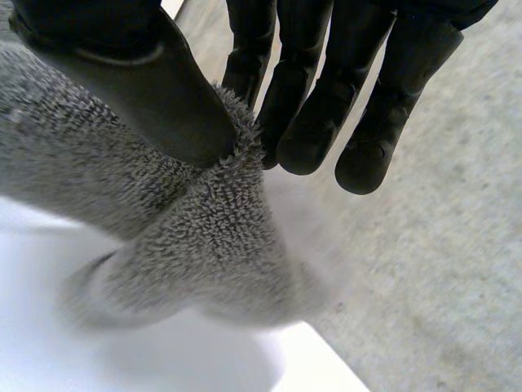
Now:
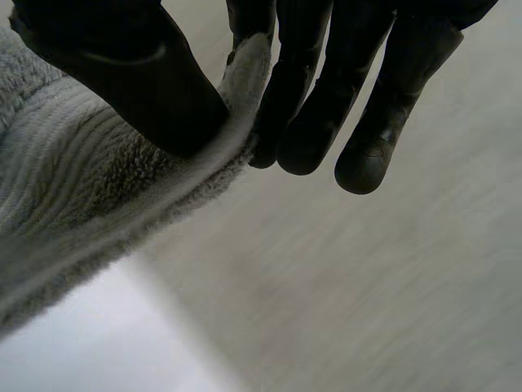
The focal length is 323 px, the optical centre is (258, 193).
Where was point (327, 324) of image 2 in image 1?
out of view
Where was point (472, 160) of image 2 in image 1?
out of view
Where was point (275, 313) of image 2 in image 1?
[471, 380]
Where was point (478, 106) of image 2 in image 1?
out of view
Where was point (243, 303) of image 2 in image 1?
[430, 366]
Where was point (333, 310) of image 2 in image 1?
out of view
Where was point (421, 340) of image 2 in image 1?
out of view
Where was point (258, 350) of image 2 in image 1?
out of view
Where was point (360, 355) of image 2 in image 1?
out of view
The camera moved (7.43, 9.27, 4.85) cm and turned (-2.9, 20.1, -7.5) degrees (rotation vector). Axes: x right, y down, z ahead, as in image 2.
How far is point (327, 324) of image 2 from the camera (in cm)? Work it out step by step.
Match in image 1: out of view, so can't triangulate
Depth ≈ 54.1 cm
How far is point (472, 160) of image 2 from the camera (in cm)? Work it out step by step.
Match in image 1: out of view, so can't triangulate
Depth ≈ 50.9 cm
